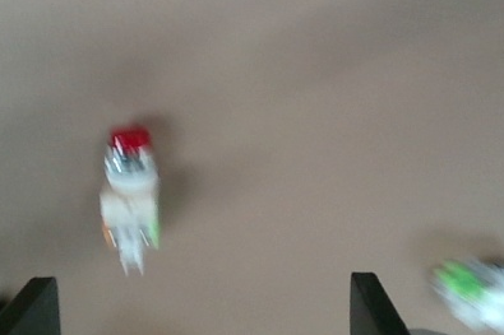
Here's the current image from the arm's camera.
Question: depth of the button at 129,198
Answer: 28.8 centimeters

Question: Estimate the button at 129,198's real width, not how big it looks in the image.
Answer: 3.4 centimeters

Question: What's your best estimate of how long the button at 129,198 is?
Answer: 8.7 centimeters

